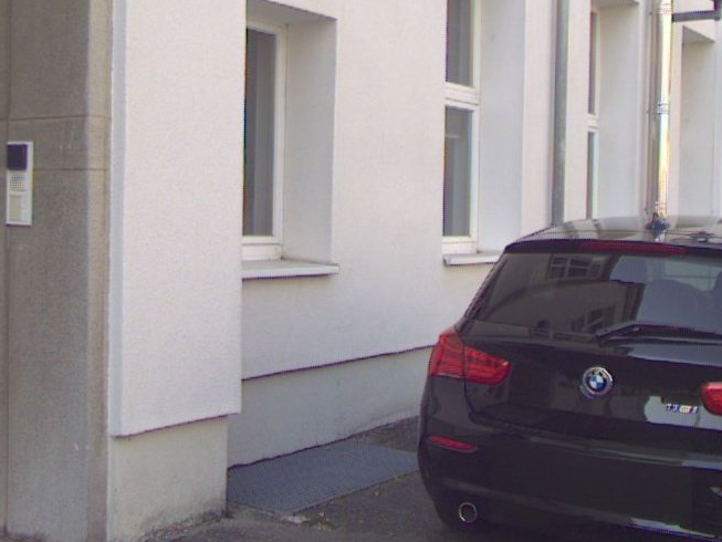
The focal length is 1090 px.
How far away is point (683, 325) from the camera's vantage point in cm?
401

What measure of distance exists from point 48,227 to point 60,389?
0.63m

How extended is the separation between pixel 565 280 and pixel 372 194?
98.3 inches

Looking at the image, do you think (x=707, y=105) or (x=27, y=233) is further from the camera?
(x=707, y=105)

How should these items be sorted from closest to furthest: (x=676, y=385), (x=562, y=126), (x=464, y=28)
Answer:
(x=676, y=385) < (x=464, y=28) < (x=562, y=126)

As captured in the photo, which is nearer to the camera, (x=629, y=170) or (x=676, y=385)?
(x=676, y=385)

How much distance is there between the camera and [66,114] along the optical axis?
4.26 m

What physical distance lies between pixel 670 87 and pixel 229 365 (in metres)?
10.3

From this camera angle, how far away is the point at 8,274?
4419 millimetres

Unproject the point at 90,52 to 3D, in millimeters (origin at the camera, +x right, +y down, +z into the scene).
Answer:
(-1083, -839, 4243)

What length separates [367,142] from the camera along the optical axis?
7058 mm

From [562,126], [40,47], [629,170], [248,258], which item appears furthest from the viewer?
[629,170]

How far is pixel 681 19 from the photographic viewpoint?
1281 cm

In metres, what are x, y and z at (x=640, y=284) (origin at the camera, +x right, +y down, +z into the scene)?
(1.13, 0.05, 4.68)

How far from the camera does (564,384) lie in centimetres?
418

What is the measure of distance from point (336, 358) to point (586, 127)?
18.5 feet

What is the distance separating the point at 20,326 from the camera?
14.5 feet

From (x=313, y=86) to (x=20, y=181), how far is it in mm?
2669

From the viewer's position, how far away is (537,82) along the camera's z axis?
30.9ft

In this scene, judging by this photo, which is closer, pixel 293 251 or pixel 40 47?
pixel 40 47

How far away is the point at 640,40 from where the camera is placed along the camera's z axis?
11.5 meters

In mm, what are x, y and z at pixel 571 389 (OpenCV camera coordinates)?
(756, 418, 4132)

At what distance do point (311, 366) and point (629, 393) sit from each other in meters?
2.89
